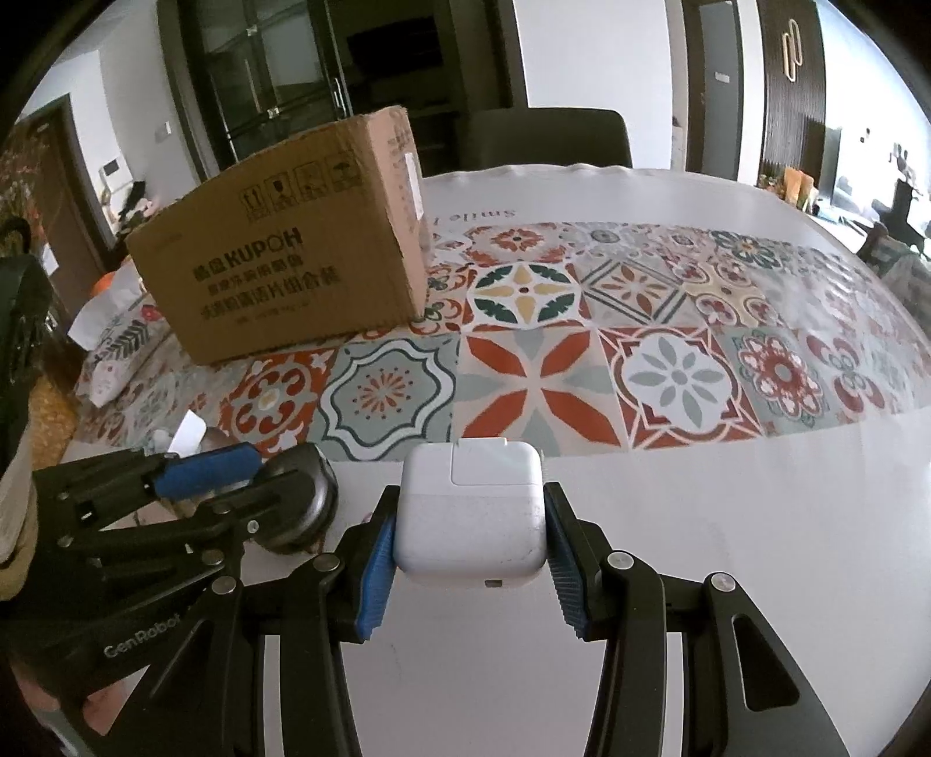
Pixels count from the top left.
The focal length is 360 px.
Find the distance between the cardboard box located at (305,243) and the white charger cube located at (470,505). I need it in mm.
194
Not the length, the width: how wide is the white charger cube, in mm?
42
